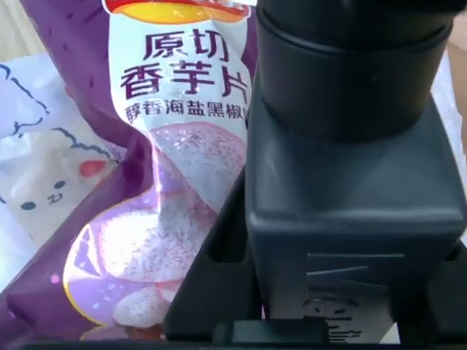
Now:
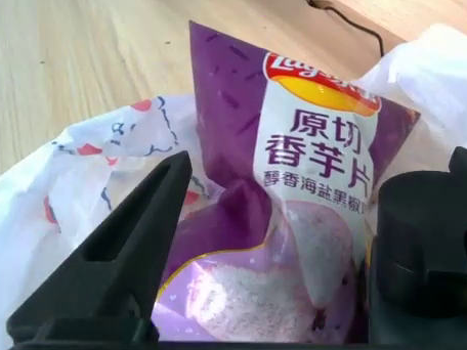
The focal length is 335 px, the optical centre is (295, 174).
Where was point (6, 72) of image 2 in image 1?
out of view
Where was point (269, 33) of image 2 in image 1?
out of view
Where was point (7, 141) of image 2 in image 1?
out of view
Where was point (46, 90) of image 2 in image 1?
out of view
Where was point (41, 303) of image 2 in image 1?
on the gripper
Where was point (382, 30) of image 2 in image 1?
out of view
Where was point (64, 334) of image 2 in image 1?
on the gripper
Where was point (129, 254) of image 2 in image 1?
on the gripper
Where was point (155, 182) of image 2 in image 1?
on the gripper
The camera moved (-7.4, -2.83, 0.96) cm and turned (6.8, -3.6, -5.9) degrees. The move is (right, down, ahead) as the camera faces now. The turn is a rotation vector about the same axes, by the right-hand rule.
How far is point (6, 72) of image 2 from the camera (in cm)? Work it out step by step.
In image 1: out of view, so can't triangulate
Depth by eye: about 35.4 cm
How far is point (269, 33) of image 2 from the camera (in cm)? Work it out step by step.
In image 1: out of view, so can't triangulate
Depth by eye: about 53.5 cm
